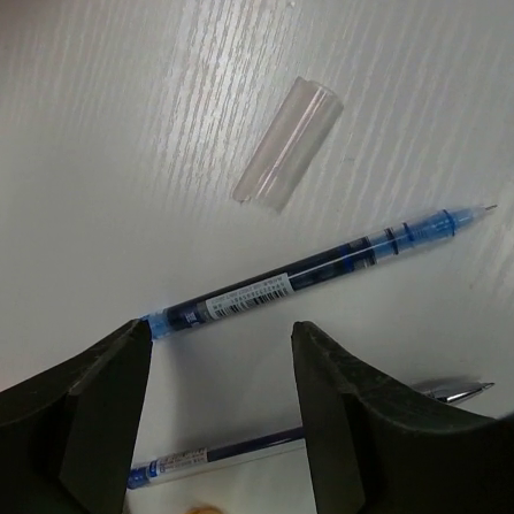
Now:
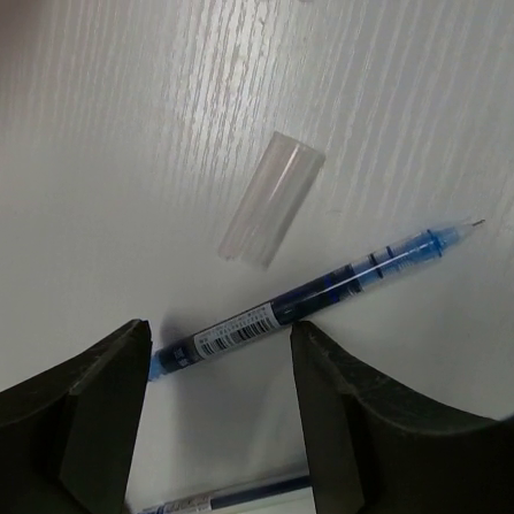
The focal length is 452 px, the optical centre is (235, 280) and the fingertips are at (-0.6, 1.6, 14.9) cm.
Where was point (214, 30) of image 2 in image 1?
out of view
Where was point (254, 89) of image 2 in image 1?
[279, 37]
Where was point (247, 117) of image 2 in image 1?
[270, 65]
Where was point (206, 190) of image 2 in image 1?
[226, 134]
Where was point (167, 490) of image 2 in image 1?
[162, 443]
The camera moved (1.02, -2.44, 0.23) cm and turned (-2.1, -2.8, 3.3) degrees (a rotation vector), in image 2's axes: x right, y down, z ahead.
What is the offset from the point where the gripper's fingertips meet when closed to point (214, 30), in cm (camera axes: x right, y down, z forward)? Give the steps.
Same point in image 1: out of view, so can't triangulate
Depth ≈ 13.0 cm
Right of the camera = (x − centre x) × depth ÷ focal length = (214 − 235) × 13.0 ÷ 452 = -0.6 cm
Down from the camera = (y − centre y) × depth ÷ focal length = (30 − 280) × 13.0 ÷ 452 = -7.2 cm
From the fingertips = (right, down, depth) − fingertips = (-0.6, -7.2, 13.0) − (-0.6, 1.6, 14.9) = (0.0, -8.8, -1.9) cm
Between the fingers? no
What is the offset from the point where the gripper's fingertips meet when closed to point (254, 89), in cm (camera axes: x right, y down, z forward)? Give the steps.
Same point in image 1: (279, 37)
Lens distortion: small
Without the rotation = (279, 37) rotated by (2.1, 2.8, -3.3) degrees = (288, 11)
Shift in y = 11 − 89 = -78 px
Pixels from centre = 11 − 280 = -269 px
Depth = (focal length × move down − pixels from centre × move ahead) ÷ shift = (452 × (-2.44) − (-269) × 0.23) ÷ (-78) = (-1102.88 − (-61.87)) ÷ (-78) = -1041.01 ÷ (-78) = 13.3 cm
Right of the camera = (x − centre x) × depth ÷ focal length = (254 − 235) × 13.3 ÷ 452 = 0.6 cm
Down from the camera = (y − centre y) × depth ÷ focal length = (89 − 280) × 13.3 ÷ 452 = -5.6 cm
From the fingertips = (right, down, depth) − fingertips = (0.6, -5.6, 13.3) − (-0.6, 1.6, 14.9) = (1.2, -7.2, -1.6) cm
Between the fingers? no
